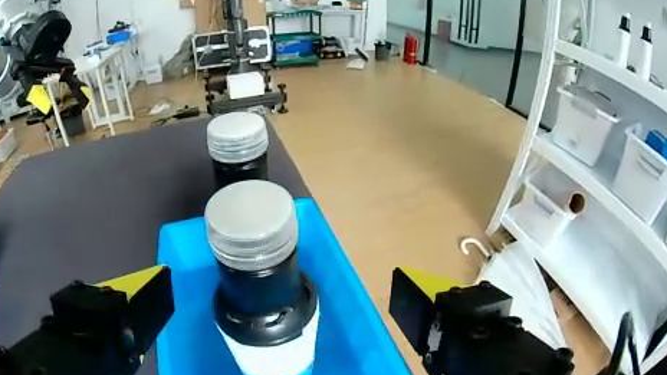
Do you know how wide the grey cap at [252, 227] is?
Approximately 37 millimeters.

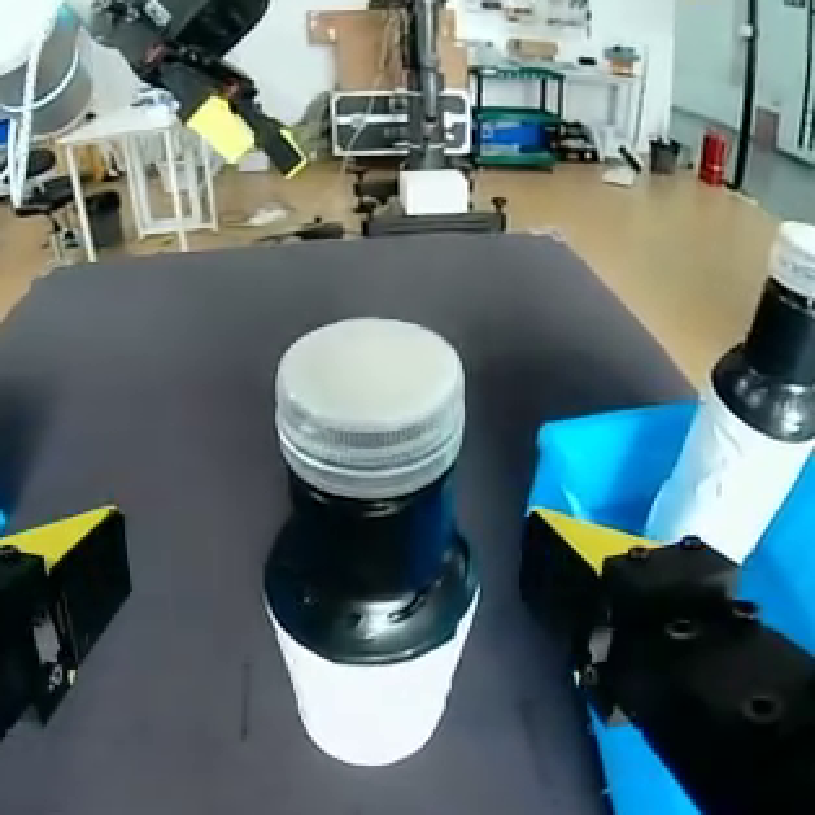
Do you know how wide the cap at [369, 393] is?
Approximately 37 millimeters.

